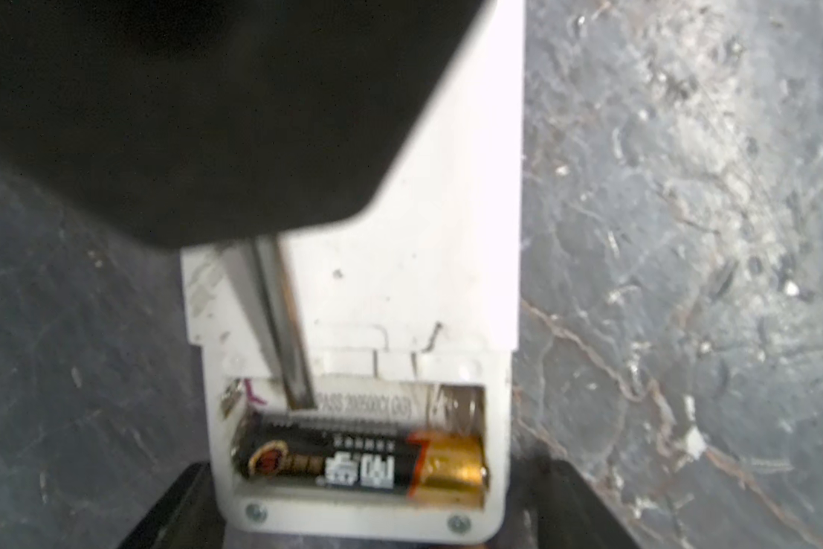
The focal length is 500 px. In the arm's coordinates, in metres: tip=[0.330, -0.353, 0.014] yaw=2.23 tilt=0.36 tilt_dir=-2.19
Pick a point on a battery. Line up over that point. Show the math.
Battery: at (422, 465)
Where the gripper would land: (375, 492)
Gap right in the picture ≈ 0.009 m
Gap up in the picture ≈ 0.010 m
Picture right, in the arm's axes = (cos(yaw), sin(yaw)) = (cos(2.23), sin(2.23)) = (-0.612, 0.790)
Picture up, in the arm's axes = (-sin(yaw), cos(yaw)) = (-0.790, -0.612)
Move = gap right × picture right + gap up × picture up = 0.009 × (-0.612, 0.790) + 0.010 × (-0.790, -0.612) = (-0.013, 0.001) m
New position = tip + move = (0.330, -0.353) + (-0.013, 0.001) = (0.317, -0.352) m
Distance to move = √((-0.013)² + 0.001²) = 0.013 m
Lined up to begin with (within 0.02 m)? 0.013 < 0.02, so yes
